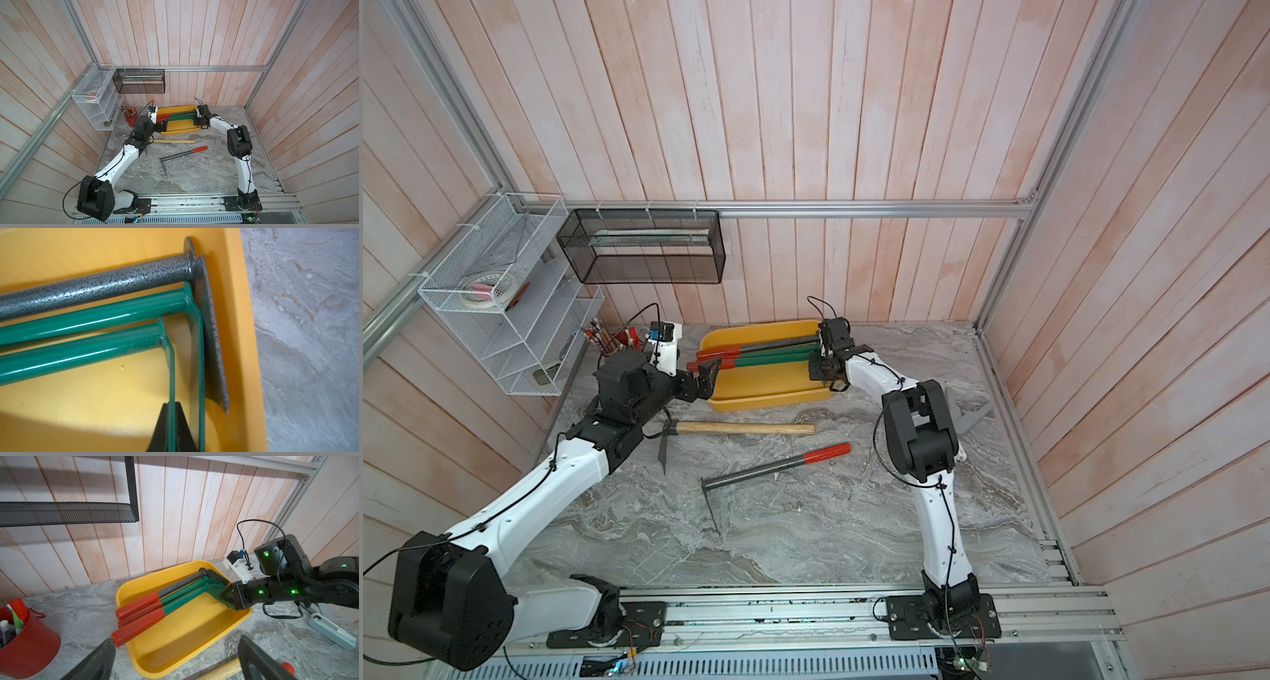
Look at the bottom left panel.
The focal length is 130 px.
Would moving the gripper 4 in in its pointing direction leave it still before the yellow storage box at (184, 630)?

yep

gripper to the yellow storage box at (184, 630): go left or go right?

right

